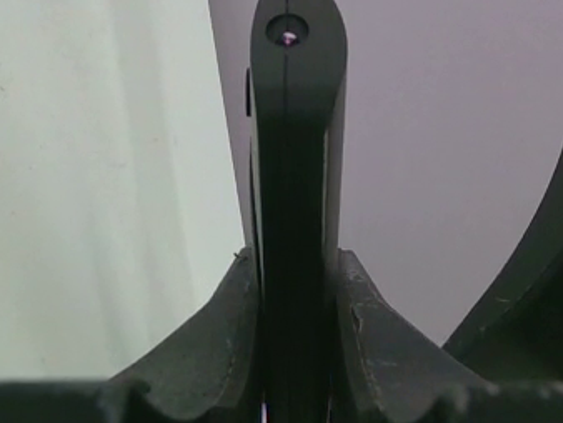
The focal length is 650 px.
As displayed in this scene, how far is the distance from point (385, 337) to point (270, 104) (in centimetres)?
4.1

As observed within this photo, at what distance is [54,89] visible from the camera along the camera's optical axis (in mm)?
341

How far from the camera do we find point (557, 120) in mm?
677

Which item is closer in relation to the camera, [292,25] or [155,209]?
[292,25]

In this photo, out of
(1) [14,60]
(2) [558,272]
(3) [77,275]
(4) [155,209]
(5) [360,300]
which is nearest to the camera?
(5) [360,300]

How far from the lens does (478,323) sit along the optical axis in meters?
0.18

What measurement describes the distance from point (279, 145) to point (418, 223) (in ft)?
2.17

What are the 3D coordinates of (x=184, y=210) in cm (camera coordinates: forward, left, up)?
(51.6, 7.6, 0.1)

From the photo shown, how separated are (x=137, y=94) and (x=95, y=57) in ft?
0.20

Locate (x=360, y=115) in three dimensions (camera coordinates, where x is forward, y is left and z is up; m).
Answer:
(0.712, -0.088, 0.106)

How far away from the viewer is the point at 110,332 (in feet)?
1.24

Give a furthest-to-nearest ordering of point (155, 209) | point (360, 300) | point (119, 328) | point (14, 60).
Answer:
point (155, 209), point (119, 328), point (14, 60), point (360, 300)

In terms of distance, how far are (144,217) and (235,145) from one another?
287mm

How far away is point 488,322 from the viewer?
17.5 cm

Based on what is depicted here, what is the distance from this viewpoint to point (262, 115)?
0.08m

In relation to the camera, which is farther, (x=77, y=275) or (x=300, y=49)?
(x=77, y=275)

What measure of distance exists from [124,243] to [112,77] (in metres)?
0.10

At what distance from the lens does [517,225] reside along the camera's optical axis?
70.6 centimetres

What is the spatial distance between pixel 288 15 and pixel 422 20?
0.63 m

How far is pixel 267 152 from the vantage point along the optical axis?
84 mm

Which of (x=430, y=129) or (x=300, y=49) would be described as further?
(x=430, y=129)

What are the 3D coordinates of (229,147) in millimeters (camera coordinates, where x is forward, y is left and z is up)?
(665, 53, 66)

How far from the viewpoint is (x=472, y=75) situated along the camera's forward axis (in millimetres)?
684
